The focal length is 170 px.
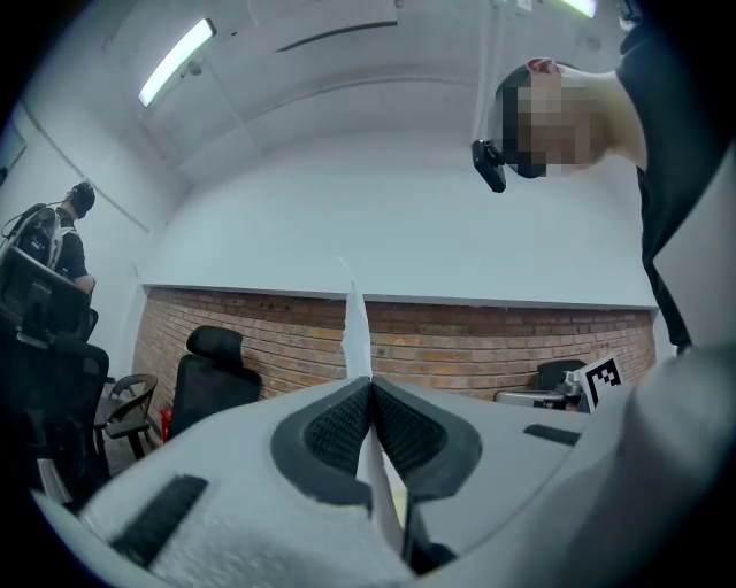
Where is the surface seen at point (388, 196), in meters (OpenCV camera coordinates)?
(0.120, -0.562, 0.937)

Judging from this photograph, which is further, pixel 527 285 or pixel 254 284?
pixel 254 284

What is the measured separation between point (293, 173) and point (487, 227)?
1.499 meters

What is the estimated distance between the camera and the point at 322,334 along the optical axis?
837mm

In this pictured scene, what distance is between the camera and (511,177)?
0.890 metres

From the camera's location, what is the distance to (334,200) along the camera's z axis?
0.998 meters

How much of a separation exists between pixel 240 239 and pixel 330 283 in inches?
33.07

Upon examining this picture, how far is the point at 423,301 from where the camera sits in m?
0.728

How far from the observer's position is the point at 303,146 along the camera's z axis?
58.25 inches

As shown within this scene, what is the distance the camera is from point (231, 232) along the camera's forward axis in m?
1.098

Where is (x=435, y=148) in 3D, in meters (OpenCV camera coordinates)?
(0.548, -1.169, 1.112)

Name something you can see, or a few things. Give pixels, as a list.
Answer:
- person [64,229]
- sheet [357,334]

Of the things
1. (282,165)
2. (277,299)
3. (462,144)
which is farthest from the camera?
(282,165)

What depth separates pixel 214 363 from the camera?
28.85 inches

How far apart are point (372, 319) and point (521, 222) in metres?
0.999

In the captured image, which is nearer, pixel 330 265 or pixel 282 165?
pixel 330 265

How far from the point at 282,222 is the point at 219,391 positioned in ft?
3.457

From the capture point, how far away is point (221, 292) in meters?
1.080
